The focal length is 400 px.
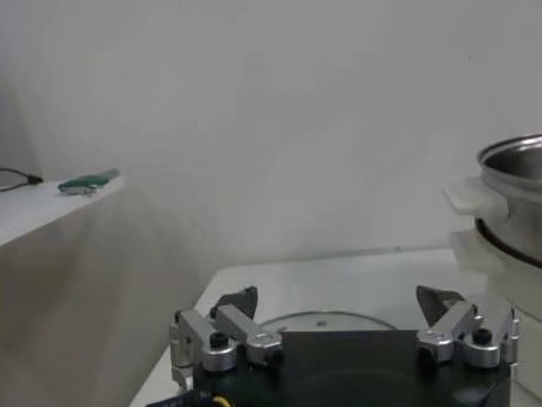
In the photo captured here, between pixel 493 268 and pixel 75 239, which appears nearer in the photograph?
pixel 493 268

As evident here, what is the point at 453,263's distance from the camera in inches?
24.72

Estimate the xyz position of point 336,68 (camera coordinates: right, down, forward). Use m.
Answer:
(0.109, -0.224, 0.647)

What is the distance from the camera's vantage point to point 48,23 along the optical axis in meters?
0.729

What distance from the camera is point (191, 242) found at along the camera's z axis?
796mm

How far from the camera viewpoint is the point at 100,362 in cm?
92.7

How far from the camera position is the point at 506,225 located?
1.075 feet

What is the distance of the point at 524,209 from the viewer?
0.303 meters

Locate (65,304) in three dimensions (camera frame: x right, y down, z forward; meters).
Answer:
(-0.433, 0.215, 0.897)

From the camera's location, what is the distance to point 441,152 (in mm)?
650

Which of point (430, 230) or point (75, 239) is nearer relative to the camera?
point (430, 230)

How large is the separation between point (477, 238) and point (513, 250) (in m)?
0.052

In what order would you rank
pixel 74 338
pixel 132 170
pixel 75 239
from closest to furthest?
pixel 132 170 → pixel 75 239 → pixel 74 338

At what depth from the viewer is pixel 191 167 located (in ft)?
2.465

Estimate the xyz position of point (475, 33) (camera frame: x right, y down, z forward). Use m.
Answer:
(0.321, -0.268, 0.586)

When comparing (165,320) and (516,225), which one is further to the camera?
(165,320)

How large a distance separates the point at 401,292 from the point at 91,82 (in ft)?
2.112

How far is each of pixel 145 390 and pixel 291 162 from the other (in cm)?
41.3

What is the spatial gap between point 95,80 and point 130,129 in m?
0.103

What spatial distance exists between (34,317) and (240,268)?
1.649ft

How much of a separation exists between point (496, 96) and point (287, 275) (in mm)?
461

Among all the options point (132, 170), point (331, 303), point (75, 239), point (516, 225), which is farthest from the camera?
point (75, 239)

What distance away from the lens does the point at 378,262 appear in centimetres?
67.9
